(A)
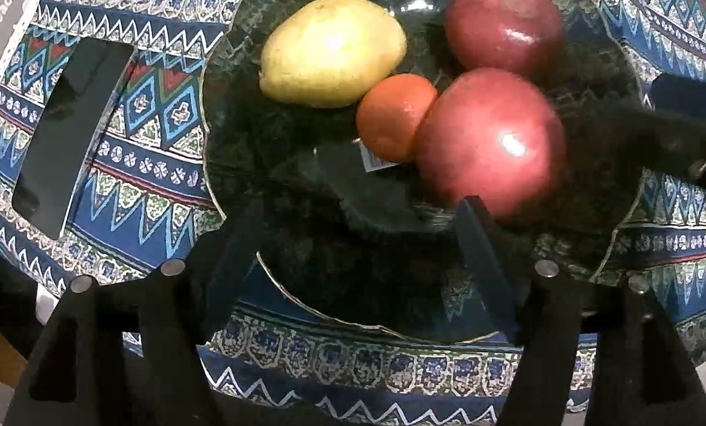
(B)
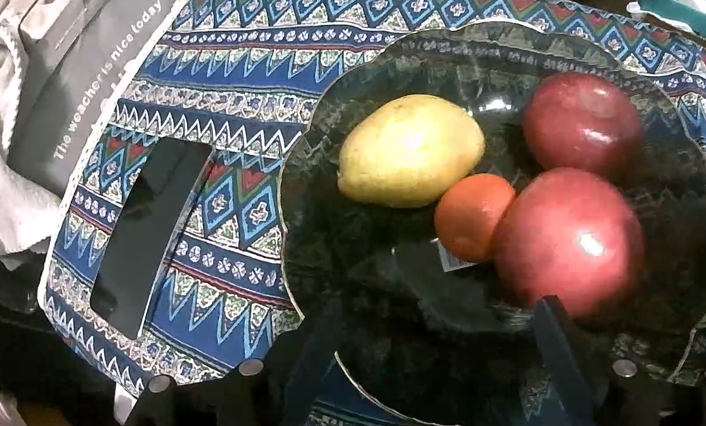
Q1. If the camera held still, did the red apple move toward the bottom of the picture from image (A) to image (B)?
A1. yes

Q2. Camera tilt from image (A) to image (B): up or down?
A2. up

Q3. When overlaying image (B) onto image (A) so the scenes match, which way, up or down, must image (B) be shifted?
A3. up

